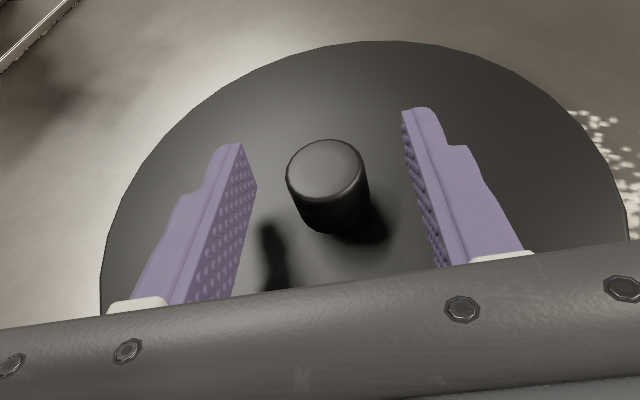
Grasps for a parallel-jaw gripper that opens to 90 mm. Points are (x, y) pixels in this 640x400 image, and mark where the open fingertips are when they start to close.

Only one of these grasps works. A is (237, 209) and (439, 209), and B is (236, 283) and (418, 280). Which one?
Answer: A

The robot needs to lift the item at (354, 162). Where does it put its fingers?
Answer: [[269, 216], [398, 174]]

